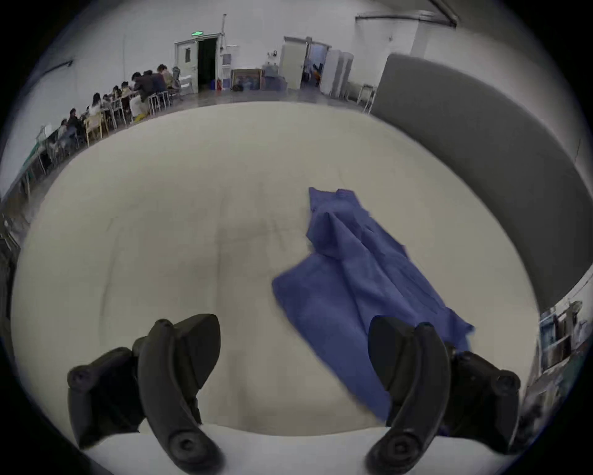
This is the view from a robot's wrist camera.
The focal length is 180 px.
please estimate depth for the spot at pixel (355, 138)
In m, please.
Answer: 0.469m
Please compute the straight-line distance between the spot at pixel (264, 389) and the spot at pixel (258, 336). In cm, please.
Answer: 4.9cm
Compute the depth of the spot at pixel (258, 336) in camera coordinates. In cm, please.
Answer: 13.7cm
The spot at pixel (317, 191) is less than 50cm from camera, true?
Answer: yes
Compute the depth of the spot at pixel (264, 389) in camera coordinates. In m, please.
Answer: 0.108m
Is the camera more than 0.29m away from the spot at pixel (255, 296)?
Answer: no
